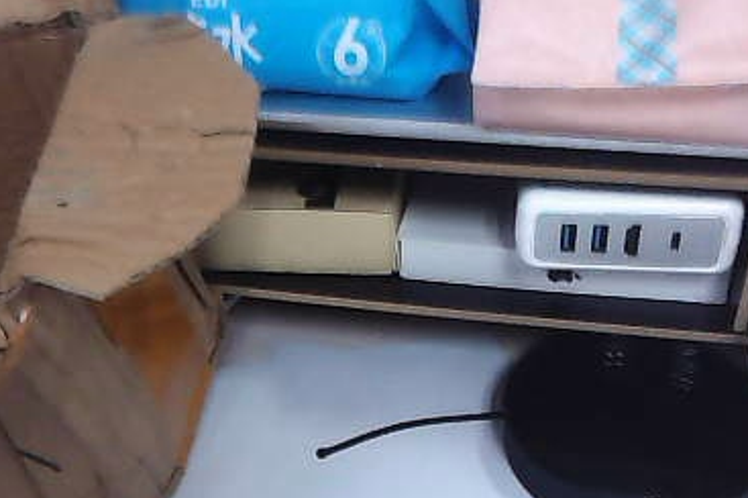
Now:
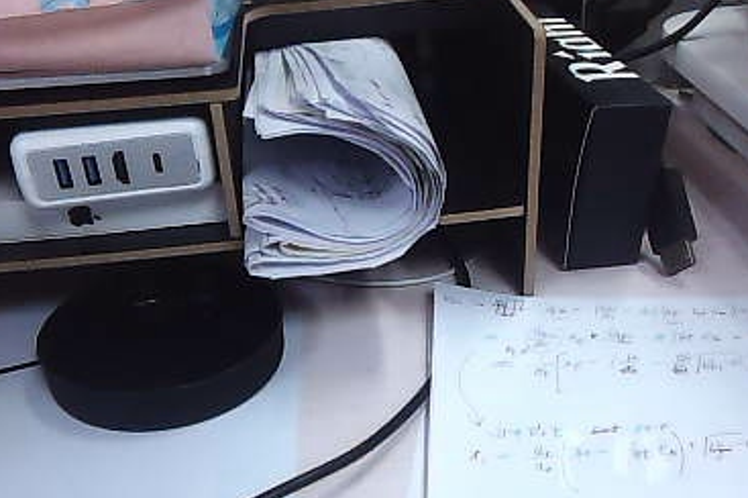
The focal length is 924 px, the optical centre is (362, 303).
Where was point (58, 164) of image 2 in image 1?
[566, 228]
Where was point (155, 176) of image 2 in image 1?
[667, 254]
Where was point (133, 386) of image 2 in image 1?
[617, 493]
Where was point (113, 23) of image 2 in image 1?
[691, 99]
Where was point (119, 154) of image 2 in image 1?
[636, 227]
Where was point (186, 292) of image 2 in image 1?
[656, 372]
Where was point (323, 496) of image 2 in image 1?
out of view
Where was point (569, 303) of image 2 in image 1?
out of view
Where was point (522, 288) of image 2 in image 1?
out of view
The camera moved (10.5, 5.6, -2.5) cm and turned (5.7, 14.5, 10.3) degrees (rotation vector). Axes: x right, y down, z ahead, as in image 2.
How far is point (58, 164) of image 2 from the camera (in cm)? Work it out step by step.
Match in image 1: (566, 228)
Lens distortion: small
Without the rotation = (566, 228) rotated by (-5.7, -14.5, -10.3) degrees = (322, 307)
Shift in x = 322 - 58 = 264 px
Pixels from centre = 322 - 362 = -40 px
Depth = (focal length * move right - pixels from centre * move ahead) / shift = (924 * 10.5 - (-40) * (-2.5)) / 264 = (9702 - 100) / 264 = 9602 / 264 = 36.4 cm
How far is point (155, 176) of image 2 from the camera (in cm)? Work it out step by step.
Match in image 1: (667, 254)
Lens distortion: small
Without the rotation = (667, 254) rotated by (-5.7, -14.5, -10.3) degrees = (419, 315)
Shift in x = 419 - 155 = 264 px
Pixels from centre = 419 - 362 = 57 px
Depth = (focal length * move right - pixels from centre * move ahead) / shift = (924 * 10.5 - 57 * (-2.5)) / 264 = (9702 - (-142.5)) / 264 = 9844.5 / 264 = 37.3 cm
